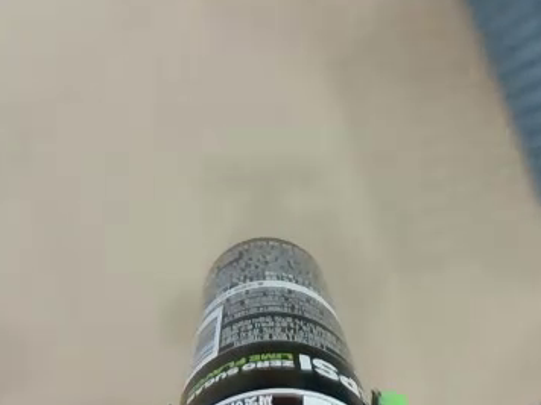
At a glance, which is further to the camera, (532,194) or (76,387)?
(532,194)

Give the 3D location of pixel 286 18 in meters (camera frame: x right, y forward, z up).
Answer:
(0.014, 0.436, 0.151)

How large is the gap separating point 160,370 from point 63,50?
27.0cm

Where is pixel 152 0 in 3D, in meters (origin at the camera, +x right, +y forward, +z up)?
(-0.095, 0.427, 0.167)

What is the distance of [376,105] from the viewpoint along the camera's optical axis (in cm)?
43.9

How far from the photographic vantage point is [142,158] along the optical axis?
419mm

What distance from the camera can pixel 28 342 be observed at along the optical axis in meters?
0.401

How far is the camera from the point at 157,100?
1.386 ft

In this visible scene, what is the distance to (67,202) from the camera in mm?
411

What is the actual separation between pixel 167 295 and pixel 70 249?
0.085 metres

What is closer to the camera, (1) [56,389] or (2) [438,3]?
(1) [56,389]

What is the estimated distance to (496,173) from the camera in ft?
1.462

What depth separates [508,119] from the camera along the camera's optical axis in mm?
450

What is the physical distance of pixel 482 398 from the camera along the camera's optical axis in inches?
17.03

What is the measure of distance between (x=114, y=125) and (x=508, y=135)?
1.078 ft

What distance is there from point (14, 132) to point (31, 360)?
0.184 metres
